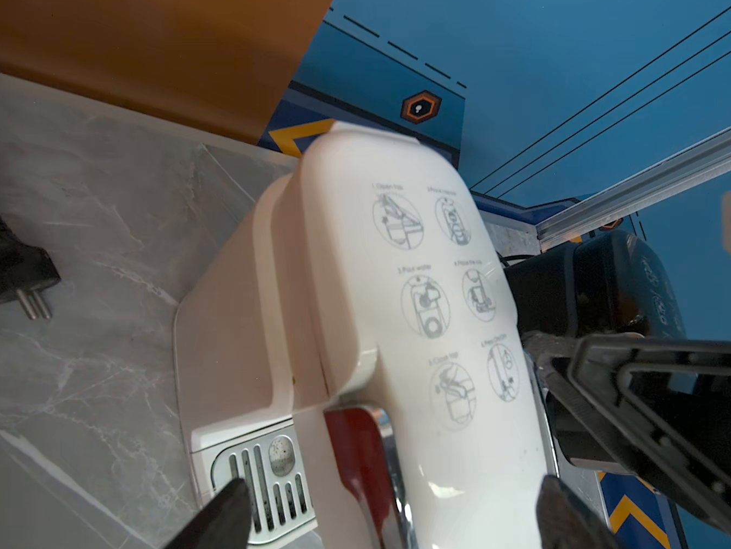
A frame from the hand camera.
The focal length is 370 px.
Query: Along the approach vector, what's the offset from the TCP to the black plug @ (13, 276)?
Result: 14.0 centimeters
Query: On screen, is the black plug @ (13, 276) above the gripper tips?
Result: yes
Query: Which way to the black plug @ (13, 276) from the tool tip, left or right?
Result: left
